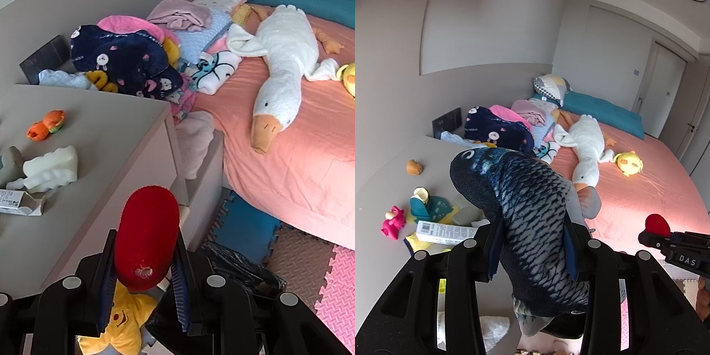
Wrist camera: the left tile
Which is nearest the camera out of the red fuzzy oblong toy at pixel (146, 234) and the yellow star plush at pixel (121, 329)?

The red fuzzy oblong toy

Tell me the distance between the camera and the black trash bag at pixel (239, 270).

76.5 centimeters

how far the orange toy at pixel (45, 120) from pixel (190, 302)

37.3 centimeters

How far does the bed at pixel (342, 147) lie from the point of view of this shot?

61.2 centimeters

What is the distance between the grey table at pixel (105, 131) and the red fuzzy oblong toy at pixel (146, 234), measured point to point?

28.1 centimeters

